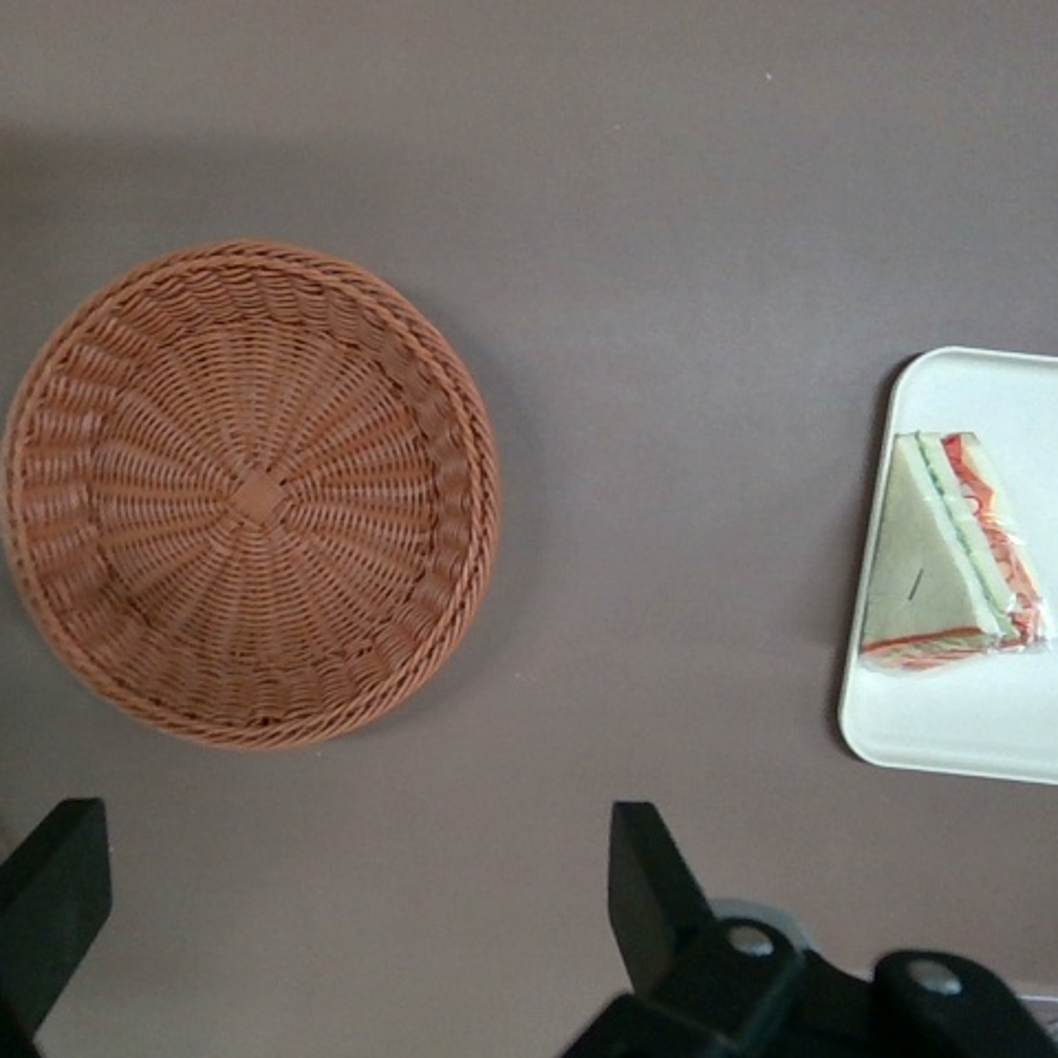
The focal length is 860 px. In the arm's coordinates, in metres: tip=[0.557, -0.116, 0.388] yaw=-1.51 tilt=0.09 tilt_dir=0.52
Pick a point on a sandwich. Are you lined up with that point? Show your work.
Sandwich: at (955, 589)
Spot straight below the gripper: (431, 578)
Gap right in the image: about 0.287 m
Gap up in the image: about -0.002 m
Image right, in the arm's axes = (cos(yaw), sin(yaw)) = (cos(-1.51), sin(-1.51)) = (0.061, -0.998)
Image up, in the arm's axes = (-sin(yaw), cos(yaw)) = (0.998, 0.061)
Move = gap right * image right + gap up * image up = 0.287 * (0.061, -0.998) + (-0.002) * (0.998, 0.061) = (0.016, -0.287) m
Goal = tip + move = (0.557, -0.116) + (0.016, -0.287) = (0.573, -0.403) m
Length of the move = sqrt(0.016^2 + (-0.287)^2) = 0.287 m
Lined up (within 0.02 m)? 0.287 >= 0.02, so no
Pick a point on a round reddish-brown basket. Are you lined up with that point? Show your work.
Round reddish-brown basket: at (250, 452)
Spot straight below the gripper: (431, 578)
Gap right in the image: about -0.110 m
Gap up in the image: about 0.078 m
Image right, in the arm's axes = (cos(yaw), sin(yaw)) = (cos(-1.51), sin(-1.51)) = (0.061, -0.998)
Image up, in the arm's axes = (-sin(yaw), cos(yaw)) = (0.998, 0.061)
Move = gap right * image right + gap up * image up = -0.110 * (0.061, -0.998) + 0.078 * (0.998, 0.061) = (0.071, 0.115) m
Goal = tip + move = (0.557, -0.116) + (0.071, 0.115) = (0.628, -0.001) m
Length of the move = sqrt(0.071^2 + 0.115^2) = 0.135 m
Lined up (within 0.02 m)? 0.135 >= 0.02, so no
